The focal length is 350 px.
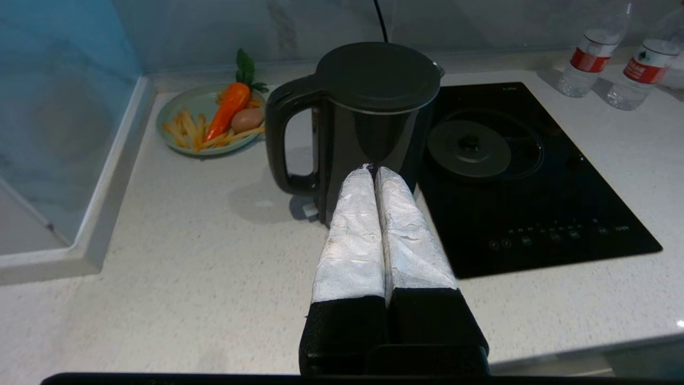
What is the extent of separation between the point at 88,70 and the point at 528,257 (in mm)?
690

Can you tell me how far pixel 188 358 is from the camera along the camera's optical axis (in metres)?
0.385

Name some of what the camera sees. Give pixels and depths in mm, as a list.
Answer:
- kettle (373, 106): 338 mm

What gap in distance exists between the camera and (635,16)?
772mm

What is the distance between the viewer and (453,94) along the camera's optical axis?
0.728 meters

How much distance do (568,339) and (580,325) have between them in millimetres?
28

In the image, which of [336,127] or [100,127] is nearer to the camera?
[336,127]

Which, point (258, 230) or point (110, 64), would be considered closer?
point (258, 230)

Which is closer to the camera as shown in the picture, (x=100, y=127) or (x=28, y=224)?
(x=28, y=224)

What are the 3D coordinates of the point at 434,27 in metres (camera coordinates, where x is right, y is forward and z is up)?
(0.190, 0.715, 0.357)

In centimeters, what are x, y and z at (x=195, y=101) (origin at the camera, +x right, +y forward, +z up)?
(-28.9, 67.3, 19.0)

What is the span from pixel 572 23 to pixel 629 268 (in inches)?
22.53

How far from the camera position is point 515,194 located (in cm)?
55.5

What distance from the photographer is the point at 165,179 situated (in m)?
0.557

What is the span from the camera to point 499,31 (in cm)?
74.7

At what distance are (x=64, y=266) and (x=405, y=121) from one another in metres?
0.443

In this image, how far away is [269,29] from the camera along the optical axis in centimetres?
66.3

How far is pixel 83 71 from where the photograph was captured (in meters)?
0.487
